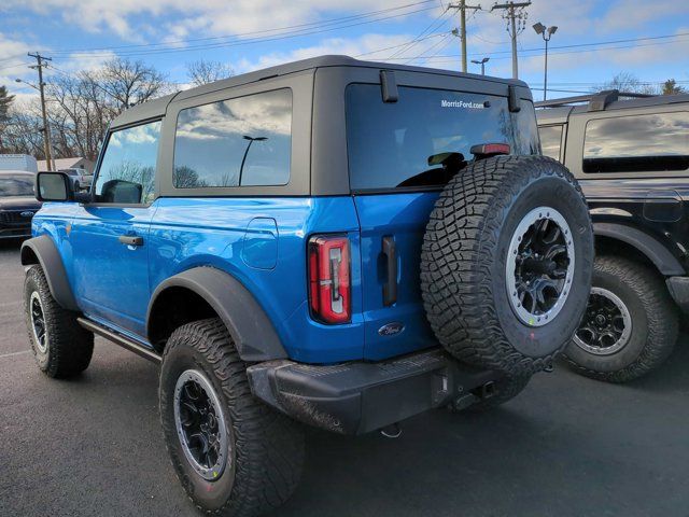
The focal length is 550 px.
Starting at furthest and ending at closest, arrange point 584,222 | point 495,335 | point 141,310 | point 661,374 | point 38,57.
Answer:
point 38,57 → point 661,374 → point 141,310 → point 584,222 → point 495,335

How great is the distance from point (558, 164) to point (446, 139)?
0.53 metres

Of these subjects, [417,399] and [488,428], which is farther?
[488,428]

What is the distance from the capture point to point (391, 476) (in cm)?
291

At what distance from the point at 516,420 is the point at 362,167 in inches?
86.2

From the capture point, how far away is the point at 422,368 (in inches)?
88.4

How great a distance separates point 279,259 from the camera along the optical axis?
217 cm

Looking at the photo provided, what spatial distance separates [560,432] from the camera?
133 inches

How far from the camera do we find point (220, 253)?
7.98ft

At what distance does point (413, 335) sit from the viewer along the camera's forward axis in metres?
2.36

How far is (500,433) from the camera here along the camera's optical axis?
3.38 m

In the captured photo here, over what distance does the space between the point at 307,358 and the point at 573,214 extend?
53.0 inches

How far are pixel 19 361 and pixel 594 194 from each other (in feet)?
16.4

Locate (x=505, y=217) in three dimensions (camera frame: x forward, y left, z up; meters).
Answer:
(2.13, -0.63, 0.16)

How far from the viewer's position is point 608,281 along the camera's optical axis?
4.02 metres

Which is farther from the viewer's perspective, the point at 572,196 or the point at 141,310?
the point at 141,310

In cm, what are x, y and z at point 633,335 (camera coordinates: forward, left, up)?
(395, -209, -56)

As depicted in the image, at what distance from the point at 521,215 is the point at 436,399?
2.76 feet

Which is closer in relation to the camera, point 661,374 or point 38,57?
point 661,374

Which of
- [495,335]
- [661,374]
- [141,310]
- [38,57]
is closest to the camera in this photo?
[495,335]

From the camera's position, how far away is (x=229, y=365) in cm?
233

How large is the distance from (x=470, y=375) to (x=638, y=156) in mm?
2701

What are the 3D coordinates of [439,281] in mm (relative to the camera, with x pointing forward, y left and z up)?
(2127, -372, -90)
